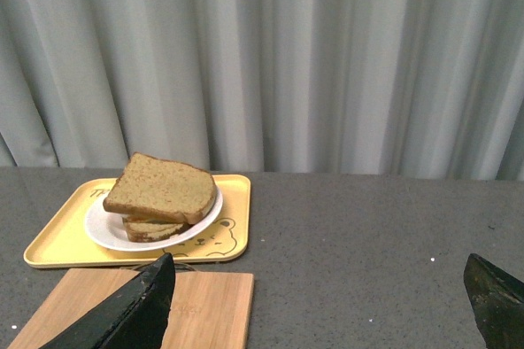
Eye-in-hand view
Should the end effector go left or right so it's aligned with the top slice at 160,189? left
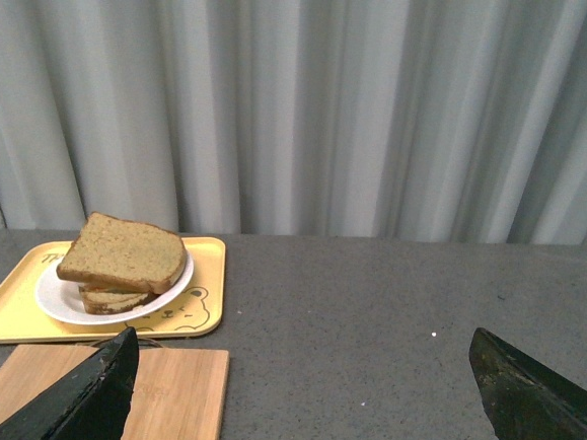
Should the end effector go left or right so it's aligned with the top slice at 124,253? left
